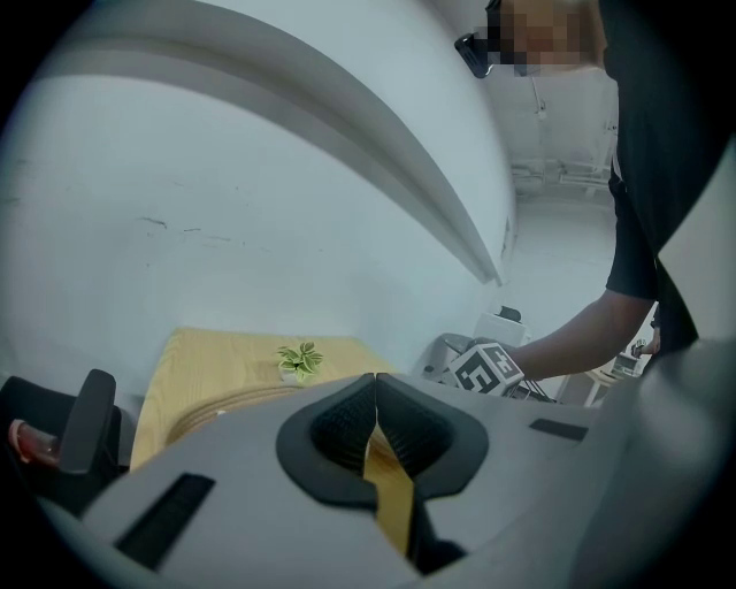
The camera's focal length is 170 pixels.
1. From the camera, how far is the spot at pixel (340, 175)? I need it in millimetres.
It's about 505 millimetres away.
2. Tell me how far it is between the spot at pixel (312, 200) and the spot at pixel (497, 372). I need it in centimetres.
Roughly 58.1 centimetres.
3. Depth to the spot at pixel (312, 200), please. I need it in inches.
Somewhere near 18.6 inches.
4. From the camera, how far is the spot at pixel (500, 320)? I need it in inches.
Maybe 35.6 inches.
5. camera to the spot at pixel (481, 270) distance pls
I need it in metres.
It's 1.773 metres away.
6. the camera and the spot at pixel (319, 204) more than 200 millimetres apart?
yes
